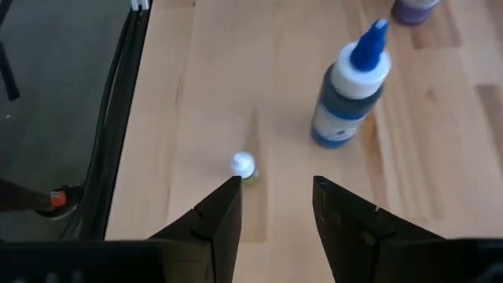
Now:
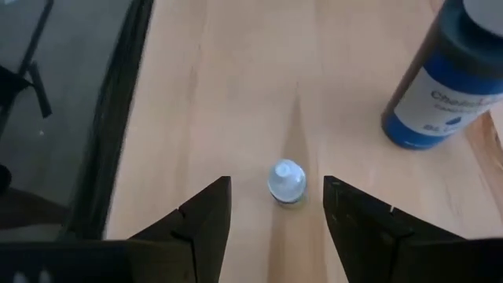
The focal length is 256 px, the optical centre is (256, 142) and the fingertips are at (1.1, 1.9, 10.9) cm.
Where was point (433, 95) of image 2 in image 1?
[328, 118]
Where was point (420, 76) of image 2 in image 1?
[322, 106]
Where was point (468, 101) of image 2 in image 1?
[345, 122]
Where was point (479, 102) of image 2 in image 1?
[351, 123]
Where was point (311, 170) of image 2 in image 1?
[262, 159]
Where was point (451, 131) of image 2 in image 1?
[344, 138]
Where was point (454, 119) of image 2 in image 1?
[342, 131]
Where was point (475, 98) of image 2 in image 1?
[347, 121]
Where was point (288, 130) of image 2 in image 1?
[248, 131]
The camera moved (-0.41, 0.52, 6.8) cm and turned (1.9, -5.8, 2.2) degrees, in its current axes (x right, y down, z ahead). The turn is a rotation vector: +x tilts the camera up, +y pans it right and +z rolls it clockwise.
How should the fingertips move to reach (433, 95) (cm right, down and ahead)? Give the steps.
Match in image 1: (328, 118)
Lens distortion: small
With the camera's turn undone = (328, 118) rotated by (-1.9, 5.8, -2.2) degrees = (356, 123)
Shift in x = 356 − 433 = -77 px
Pixels from centre = 356 − 256 = 100 px
Depth = (focal length × move right − pixels from centre × move ahead) ÷ shift = (256 × (-0.41) − 100 × 6.8) ÷ (-77) = (-104.96 − 680) ÷ (-77) = -784.96 ÷ (-77) = 10.2 cm
Right of the camera = (x − centre x) × depth ÷ focal length = (433 − 256) × 10.2 ÷ 256 = 7.1 cm
Down from the camera = (y − centre y) × depth ÷ focal length = (95 − 142) × 10.2 ÷ 256 = -1.9 cm
Offset = (right, down, depth) − fingertips = (7.1, -1.9, 10.2) − (1.1, 1.9, 10.9) = (6.0, -3.8, -0.7) cm
Would the fingertips close on that exact spot? no
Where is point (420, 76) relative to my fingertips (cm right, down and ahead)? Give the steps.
Match in image 1: (322, 106)
Lens distortion: small
With the camera's turn undone = (322, 106) rotated by (-1.9, 5.8, -2.2) degrees = (349, 111)
Shift in x = 349 − 420 = -71 px
Pixels from centre = 349 − 256 = 93 px
Depth = (focal length × move right − pixels from centre × move ahead) ÷ shift = (256 × (-0.41) − 93 × 6.8) ÷ (-71) = (-104.96 − 632.4) ÷ (-71) = -737.36 ÷ (-71) = 10.4 cm
Right of the camera = (x − centre x) × depth ÷ focal length = (420 − 256) × 10.4 ÷ 256 = 6.7 cm
Down from the camera = (y − centre y) × depth ÷ focal length = (76 − 142) × 10.4 ÷ 256 = -2.7 cm
Offset = (right, down, depth) − fingertips = (6.7, -2.7, 10.4) − (1.1, 1.9, 10.9) = (5.6, -4.6, -0.5) cm
Would the fingertips close on that exact spot? no
